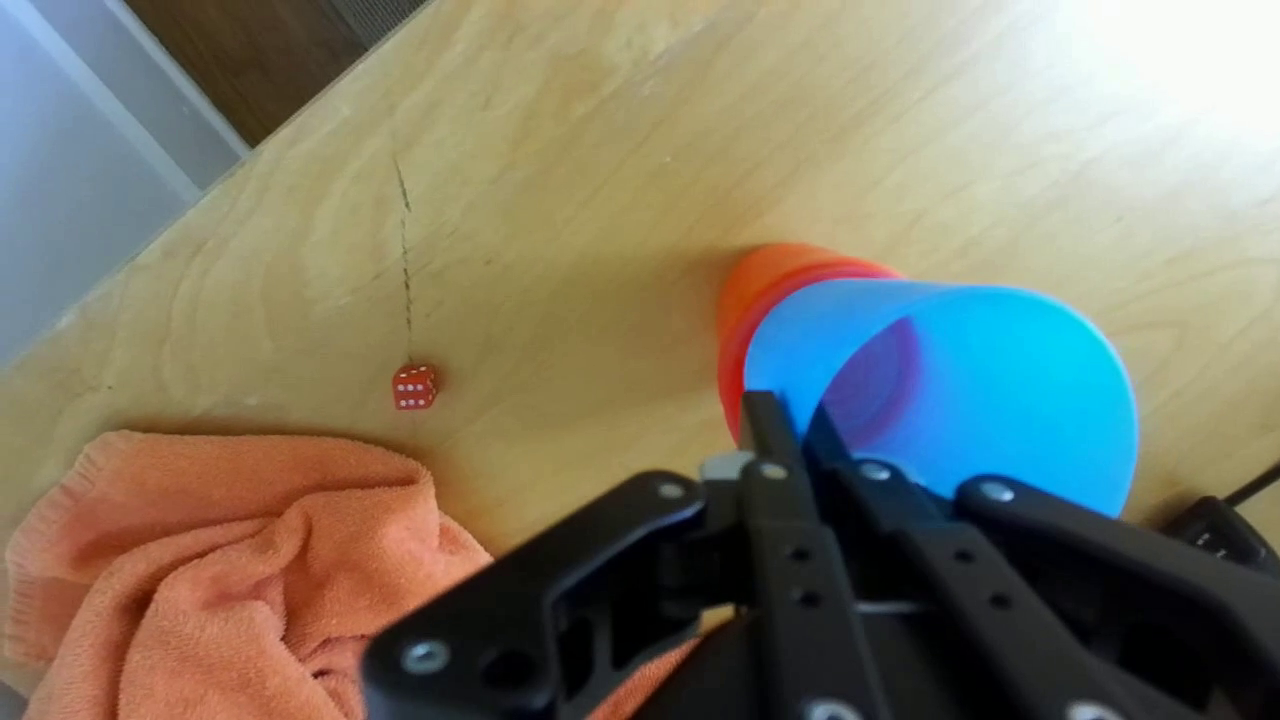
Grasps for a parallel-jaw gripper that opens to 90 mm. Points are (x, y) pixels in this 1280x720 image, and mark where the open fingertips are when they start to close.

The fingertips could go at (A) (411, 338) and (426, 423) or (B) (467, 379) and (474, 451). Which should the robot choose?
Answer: A

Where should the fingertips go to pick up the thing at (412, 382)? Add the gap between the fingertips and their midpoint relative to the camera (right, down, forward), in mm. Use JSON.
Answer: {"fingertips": [[376, 382], [460, 381]], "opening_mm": 37, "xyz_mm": [-102, 9, 331]}

